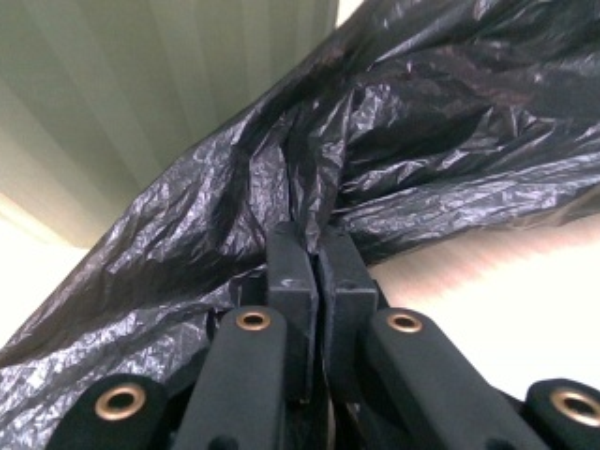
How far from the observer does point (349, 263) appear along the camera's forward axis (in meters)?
0.086

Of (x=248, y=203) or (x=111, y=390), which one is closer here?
(x=111, y=390)

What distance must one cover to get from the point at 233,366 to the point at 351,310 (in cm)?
2.7

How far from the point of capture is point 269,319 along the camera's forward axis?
0.072 metres

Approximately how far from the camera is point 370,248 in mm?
117

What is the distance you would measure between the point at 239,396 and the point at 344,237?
0.171 ft

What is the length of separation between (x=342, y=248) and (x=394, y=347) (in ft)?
0.101

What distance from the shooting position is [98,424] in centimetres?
5.1

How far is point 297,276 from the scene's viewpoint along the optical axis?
3.21 inches

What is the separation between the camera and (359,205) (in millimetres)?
120

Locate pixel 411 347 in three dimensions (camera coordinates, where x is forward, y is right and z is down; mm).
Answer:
(66, 17, 19)

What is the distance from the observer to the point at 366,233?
4.53 inches

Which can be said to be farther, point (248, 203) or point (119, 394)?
point (248, 203)

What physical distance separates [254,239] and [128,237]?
1.34 inches

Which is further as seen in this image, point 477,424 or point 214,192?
point 214,192

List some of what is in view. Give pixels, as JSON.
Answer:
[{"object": "black bin bag", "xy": [392, 141]}]

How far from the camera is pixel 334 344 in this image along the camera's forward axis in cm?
7.9

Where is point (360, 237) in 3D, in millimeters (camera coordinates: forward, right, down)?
(115, 17, 3)
